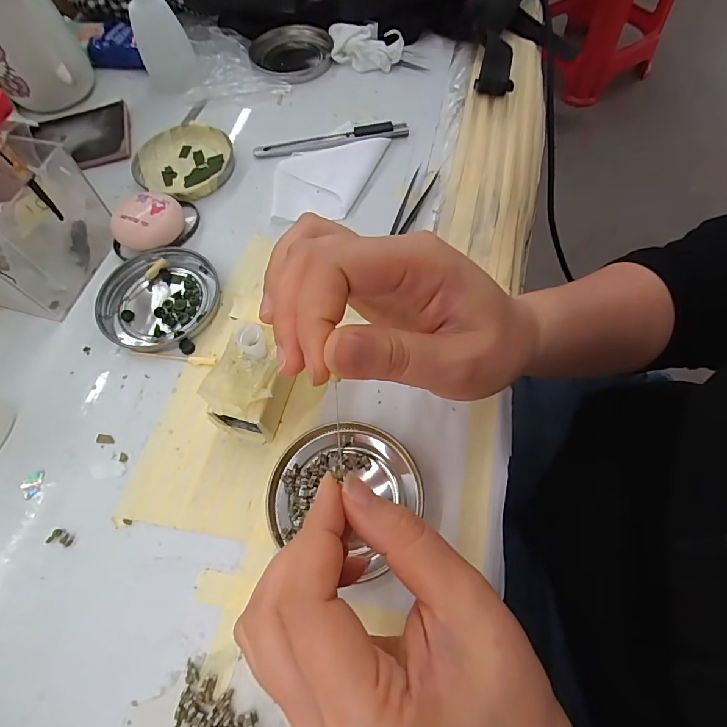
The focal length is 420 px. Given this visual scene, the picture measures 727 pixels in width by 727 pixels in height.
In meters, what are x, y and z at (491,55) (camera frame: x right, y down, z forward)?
(0.105, -0.254, 0.349)

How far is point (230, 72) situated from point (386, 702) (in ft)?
1.547

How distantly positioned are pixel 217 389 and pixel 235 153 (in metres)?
0.234

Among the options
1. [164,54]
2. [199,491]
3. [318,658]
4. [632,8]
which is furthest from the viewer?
[632,8]

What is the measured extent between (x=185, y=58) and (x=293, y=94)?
0.102 m

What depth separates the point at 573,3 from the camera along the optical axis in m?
1.627

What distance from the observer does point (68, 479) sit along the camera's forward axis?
0.239m

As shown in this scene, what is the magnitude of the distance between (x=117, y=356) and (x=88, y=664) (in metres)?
0.165

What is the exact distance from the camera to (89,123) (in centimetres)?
36.8

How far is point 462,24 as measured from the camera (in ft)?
1.301

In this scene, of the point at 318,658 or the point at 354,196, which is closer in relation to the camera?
the point at 318,658

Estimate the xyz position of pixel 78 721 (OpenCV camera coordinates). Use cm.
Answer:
(-12.8, 16.1, 19.1)

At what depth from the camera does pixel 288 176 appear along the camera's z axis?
33.3cm

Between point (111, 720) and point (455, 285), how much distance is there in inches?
9.57

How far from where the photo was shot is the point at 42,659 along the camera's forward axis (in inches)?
7.94

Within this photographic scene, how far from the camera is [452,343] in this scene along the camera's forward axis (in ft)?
0.535

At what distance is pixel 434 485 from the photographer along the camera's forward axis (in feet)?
0.745

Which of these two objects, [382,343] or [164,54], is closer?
[382,343]

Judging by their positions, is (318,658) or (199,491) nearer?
(318,658)

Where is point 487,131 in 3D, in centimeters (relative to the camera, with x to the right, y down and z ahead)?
(10.0, -18.8, 34.2)

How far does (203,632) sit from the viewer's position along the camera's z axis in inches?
8.06

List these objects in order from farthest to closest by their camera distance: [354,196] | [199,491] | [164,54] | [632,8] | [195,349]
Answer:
[632,8]
[164,54]
[354,196]
[195,349]
[199,491]
